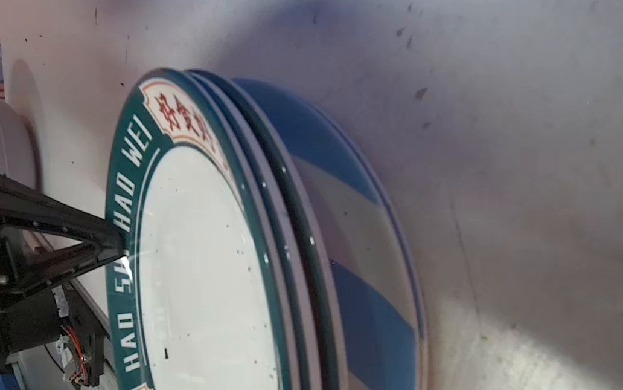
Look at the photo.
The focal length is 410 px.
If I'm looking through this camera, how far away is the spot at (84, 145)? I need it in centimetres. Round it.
34 cm from the camera.
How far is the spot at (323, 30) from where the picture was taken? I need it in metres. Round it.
0.16 m or so.
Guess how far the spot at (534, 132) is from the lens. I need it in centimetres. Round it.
About 12 cm from the camera.
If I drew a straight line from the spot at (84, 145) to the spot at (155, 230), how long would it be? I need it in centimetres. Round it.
Looks like 18 cm.
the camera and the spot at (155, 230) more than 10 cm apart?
Yes
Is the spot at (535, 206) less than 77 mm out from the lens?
No
